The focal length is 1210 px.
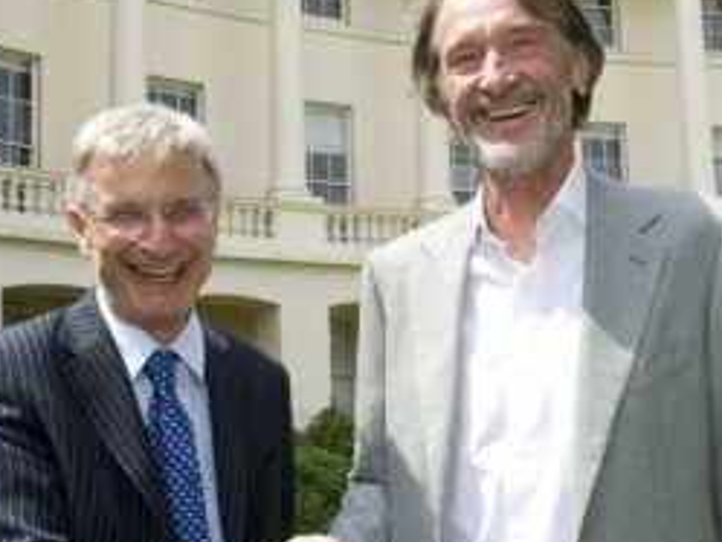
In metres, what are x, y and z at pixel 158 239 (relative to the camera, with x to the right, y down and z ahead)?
(-0.39, -0.06, 2.36)

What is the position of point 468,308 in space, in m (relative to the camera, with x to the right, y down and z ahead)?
(0.23, 0.08, 2.54)

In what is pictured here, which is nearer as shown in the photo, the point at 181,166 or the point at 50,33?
the point at 181,166

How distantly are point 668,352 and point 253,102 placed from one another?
2064cm

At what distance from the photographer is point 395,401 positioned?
2.57 metres

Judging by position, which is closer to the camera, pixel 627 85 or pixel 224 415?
pixel 224 415

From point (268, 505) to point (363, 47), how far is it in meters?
21.7

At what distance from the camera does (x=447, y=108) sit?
8.44 ft

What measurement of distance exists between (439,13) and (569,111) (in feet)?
1.16

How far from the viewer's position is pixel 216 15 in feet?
73.4

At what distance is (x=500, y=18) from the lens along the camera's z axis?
2473 millimetres

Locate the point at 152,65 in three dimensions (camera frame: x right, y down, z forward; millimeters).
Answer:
(-3676, -3628, 21564)

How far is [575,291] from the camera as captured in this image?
2464mm

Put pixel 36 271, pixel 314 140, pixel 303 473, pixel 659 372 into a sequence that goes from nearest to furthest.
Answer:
pixel 659 372 → pixel 303 473 → pixel 36 271 → pixel 314 140

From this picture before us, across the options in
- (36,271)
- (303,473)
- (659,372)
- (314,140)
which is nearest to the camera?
(659,372)

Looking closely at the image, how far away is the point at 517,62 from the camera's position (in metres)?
2.47

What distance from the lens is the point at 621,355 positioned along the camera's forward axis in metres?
2.28

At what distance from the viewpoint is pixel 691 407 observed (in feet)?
7.46

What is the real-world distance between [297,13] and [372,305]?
763 inches

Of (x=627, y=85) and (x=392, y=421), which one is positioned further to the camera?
(x=627, y=85)

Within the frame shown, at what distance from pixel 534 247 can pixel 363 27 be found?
71.7 feet

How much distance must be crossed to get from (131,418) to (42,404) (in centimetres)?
17

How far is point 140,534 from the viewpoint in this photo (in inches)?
91.0
